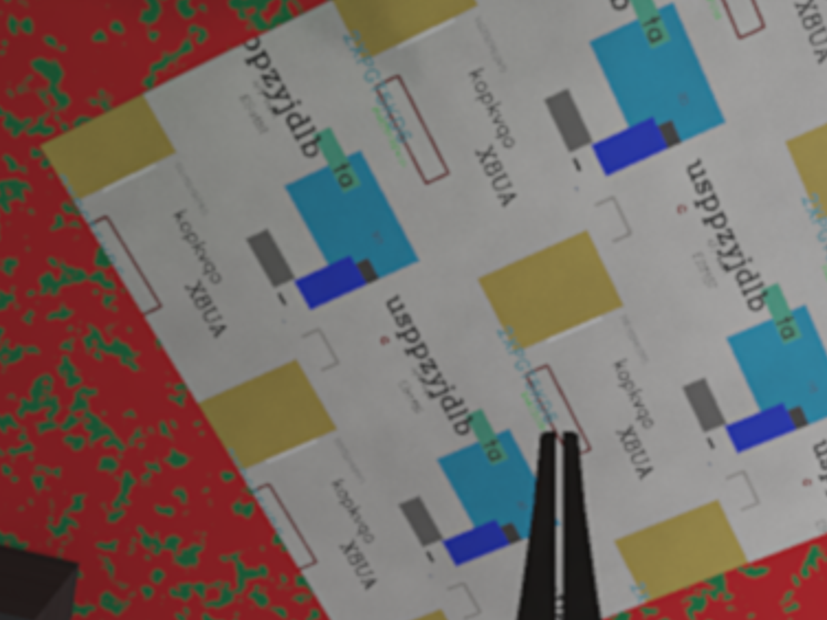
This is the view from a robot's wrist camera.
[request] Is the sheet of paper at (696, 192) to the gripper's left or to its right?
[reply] right
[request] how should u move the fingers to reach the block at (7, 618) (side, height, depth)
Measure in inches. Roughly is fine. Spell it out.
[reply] six inches to the left, then five inches down, then four inches forward
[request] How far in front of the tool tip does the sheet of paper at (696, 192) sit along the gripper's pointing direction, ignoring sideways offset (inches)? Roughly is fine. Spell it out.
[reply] five inches
